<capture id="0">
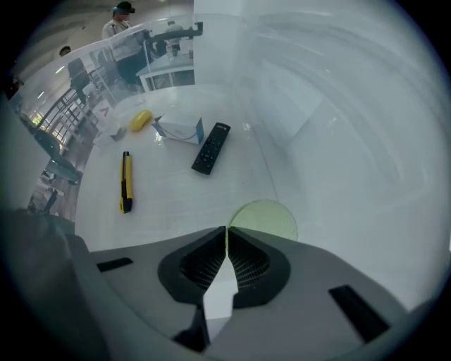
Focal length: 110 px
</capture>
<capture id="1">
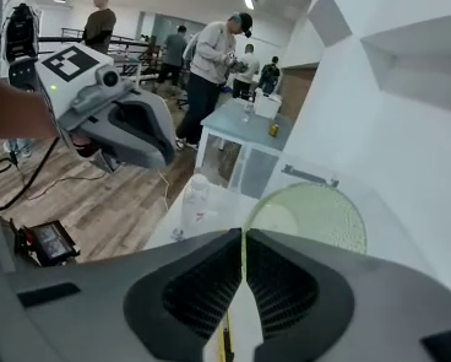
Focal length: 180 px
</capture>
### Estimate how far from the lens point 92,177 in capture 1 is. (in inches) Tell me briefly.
Estimated at 56.8 inches.

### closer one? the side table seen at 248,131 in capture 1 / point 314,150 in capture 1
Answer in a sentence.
Point 314,150 in capture 1 is closer to the camera.

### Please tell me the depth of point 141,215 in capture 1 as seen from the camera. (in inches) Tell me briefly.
About 53.4 inches from the camera.

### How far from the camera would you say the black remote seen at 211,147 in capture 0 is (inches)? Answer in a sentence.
It's 10.5 inches away.

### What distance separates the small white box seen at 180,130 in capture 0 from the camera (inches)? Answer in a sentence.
I'd say 9.4 inches.

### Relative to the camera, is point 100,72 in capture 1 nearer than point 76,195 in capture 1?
yep

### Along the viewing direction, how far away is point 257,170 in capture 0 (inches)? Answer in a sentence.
I'd say 10.7 inches.

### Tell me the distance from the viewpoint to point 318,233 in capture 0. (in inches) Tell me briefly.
8.2 inches.

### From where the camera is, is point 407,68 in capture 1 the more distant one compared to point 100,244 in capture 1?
nope

